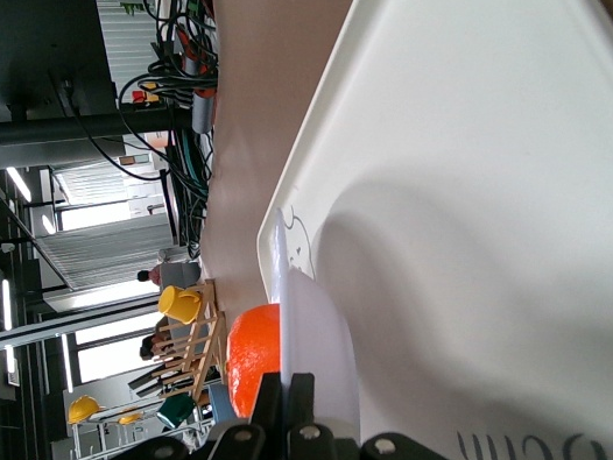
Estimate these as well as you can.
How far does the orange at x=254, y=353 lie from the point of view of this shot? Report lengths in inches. 8.9 in
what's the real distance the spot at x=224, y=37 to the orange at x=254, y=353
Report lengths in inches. 15.5 in
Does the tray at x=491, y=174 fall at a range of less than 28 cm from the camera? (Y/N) Y
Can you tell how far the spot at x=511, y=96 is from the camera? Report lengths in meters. 0.134 m
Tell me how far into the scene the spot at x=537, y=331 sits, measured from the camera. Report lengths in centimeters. 14.0 cm
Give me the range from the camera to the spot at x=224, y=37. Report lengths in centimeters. 50.2 cm
